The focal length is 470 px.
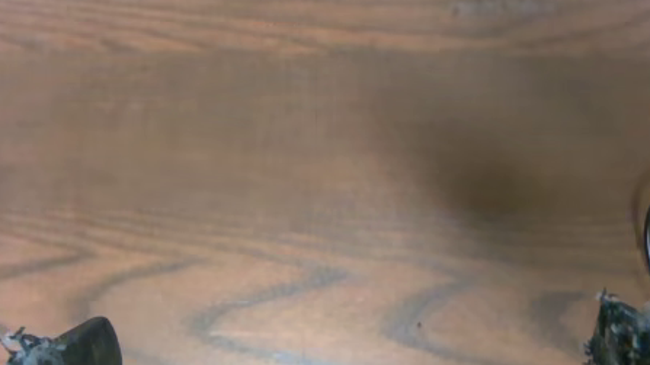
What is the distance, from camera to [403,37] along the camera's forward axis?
383mm

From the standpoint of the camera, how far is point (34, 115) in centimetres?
41.4

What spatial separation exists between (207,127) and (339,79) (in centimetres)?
11.3

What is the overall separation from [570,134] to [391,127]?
130 mm

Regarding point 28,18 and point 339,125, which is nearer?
point 339,125

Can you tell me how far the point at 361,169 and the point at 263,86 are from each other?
0.109 meters

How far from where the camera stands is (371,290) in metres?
0.324

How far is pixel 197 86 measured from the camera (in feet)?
1.306

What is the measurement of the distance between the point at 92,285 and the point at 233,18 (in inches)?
9.71

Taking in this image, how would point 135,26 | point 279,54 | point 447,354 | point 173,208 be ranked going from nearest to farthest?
1. point 447,354
2. point 173,208
3. point 279,54
4. point 135,26

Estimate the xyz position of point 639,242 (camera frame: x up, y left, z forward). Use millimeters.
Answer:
(-40, -210, 305)

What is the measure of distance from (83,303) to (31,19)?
276 mm

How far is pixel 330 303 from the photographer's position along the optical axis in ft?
1.068

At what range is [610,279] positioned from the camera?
30.1cm

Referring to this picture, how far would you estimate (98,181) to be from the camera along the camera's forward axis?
15.13 inches

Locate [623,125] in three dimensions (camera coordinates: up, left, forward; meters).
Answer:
(0.041, -0.215, 0.332)

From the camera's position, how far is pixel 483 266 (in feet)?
1.038

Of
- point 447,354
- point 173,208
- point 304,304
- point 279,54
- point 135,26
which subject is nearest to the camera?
point 447,354

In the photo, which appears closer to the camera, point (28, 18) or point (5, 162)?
point (5, 162)

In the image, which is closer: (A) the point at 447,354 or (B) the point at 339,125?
(A) the point at 447,354

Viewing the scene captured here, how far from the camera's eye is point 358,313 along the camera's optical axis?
1.051ft

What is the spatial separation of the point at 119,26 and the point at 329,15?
19.0 cm

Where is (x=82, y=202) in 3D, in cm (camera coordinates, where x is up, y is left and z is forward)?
(-1.6, 19.3, 38.0)
